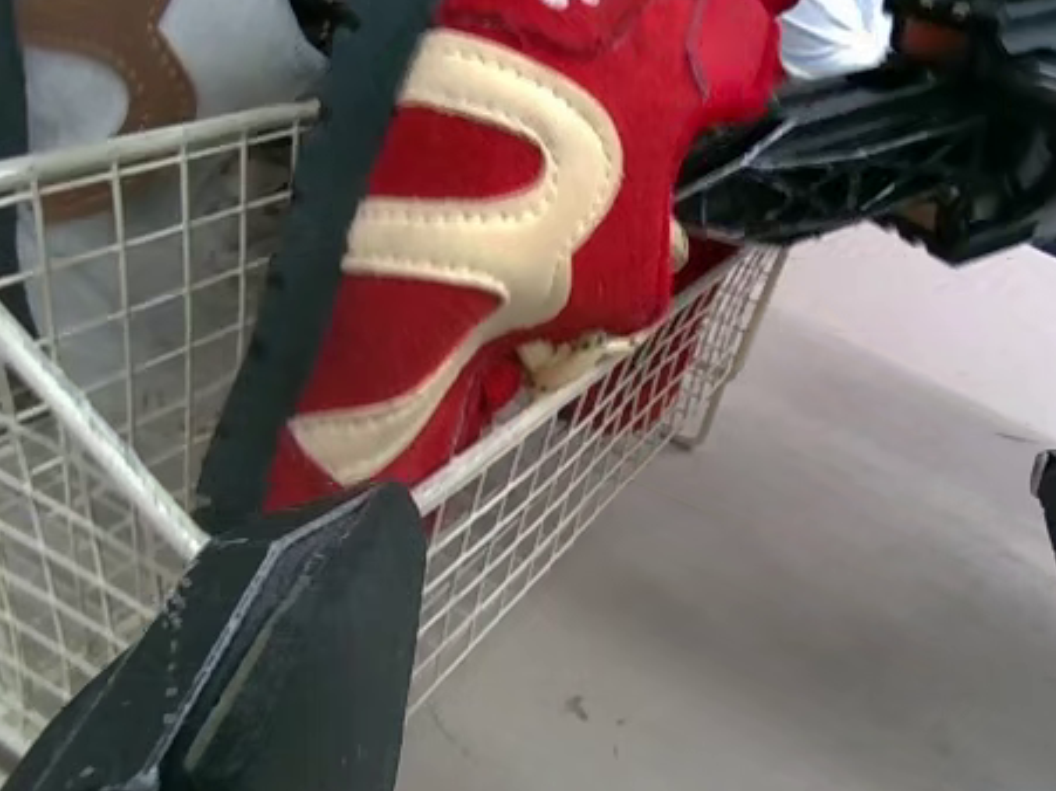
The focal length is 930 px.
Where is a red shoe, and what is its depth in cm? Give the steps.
Location: (499, 235)
Edge pixels: (302, 160), (671, 297)
Size in pixels = √((671 − 302)² + (297 − 160)²) = 394 px
Real size ≈ 6.3 cm
Distance = focal length × real size ÷ size in pixels = 930 × 6.3 ÷ 394 = 14.9 cm
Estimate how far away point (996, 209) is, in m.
0.218
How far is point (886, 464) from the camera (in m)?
0.369
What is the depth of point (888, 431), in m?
0.391
